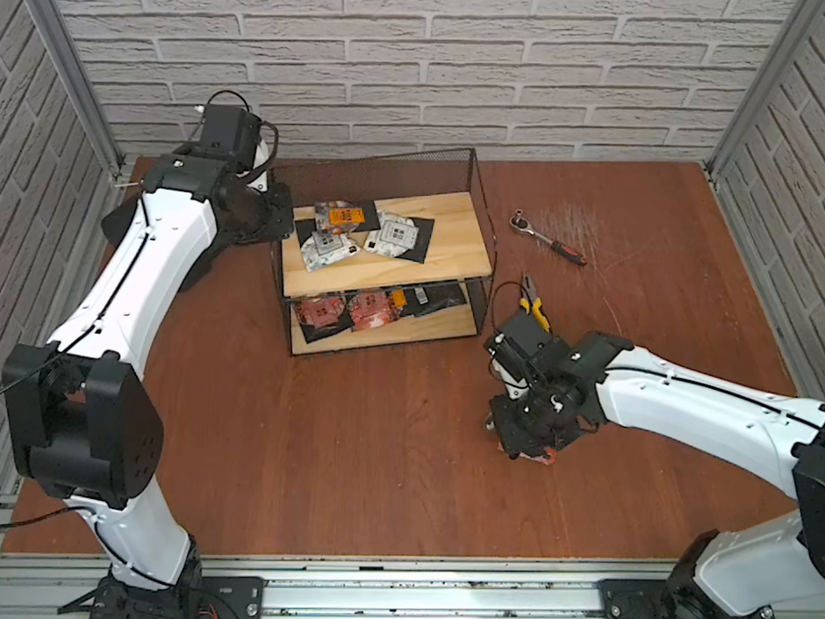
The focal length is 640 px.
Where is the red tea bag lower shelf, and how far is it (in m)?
(314, 311), 0.994 m
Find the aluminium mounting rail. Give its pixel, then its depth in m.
(317, 616), 0.766 m
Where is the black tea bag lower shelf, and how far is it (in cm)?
(420, 298), 100.9 cm
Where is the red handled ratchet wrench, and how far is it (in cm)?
(520, 219), 112.0 cm
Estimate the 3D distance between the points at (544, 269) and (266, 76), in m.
0.587
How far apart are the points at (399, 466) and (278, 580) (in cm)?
20.5
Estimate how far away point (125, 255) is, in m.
0.532
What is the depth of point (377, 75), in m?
1.124
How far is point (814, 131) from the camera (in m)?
1.003
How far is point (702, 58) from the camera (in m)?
1.092
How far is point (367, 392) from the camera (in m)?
0.939
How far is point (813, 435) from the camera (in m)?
0.464
